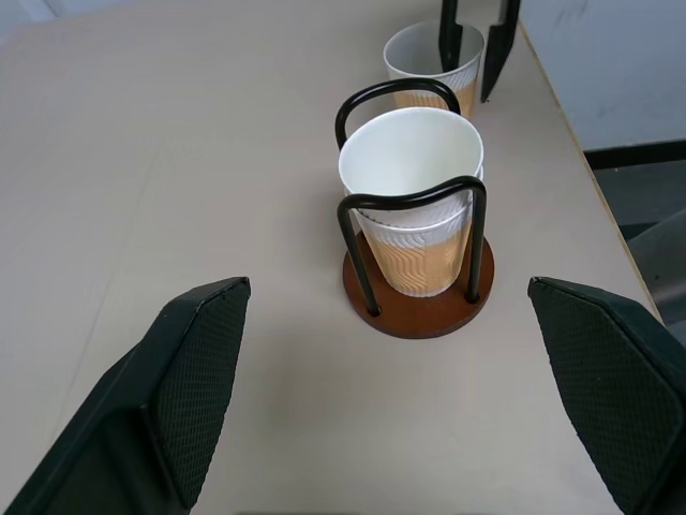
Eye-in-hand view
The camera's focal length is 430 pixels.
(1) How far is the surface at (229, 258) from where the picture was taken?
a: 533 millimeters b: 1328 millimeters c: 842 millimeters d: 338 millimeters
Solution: d: 338 millimeters
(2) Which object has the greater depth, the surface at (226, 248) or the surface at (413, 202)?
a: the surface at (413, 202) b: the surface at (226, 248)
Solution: b: the surface at (226, 248)
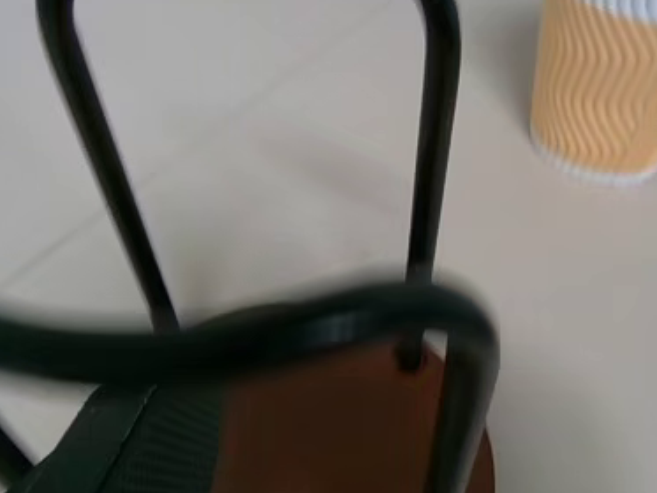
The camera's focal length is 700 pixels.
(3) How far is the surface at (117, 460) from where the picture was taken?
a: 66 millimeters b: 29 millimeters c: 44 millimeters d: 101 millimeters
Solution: a: 66 millimeters
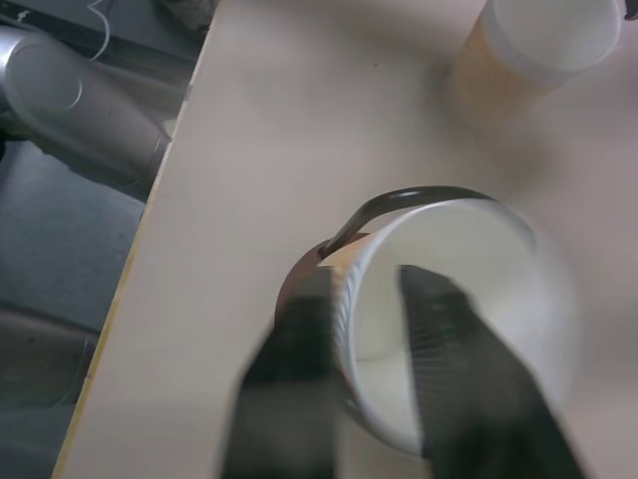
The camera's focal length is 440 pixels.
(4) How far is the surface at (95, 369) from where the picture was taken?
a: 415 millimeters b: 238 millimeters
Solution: b: 238 millimeters
